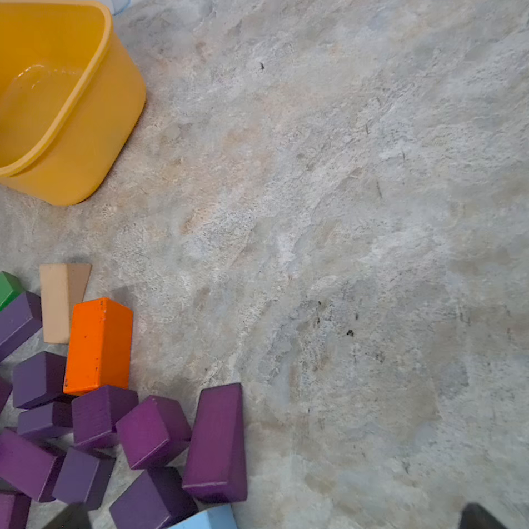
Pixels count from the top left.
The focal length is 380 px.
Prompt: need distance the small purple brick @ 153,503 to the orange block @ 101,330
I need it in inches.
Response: 4.9 in

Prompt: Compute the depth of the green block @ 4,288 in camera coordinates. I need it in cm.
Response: 35.4 cm

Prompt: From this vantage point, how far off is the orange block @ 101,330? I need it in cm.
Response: 28.3 cm

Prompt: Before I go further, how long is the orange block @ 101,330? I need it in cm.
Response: 6.4 cm

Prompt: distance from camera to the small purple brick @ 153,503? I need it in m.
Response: 0.226 m

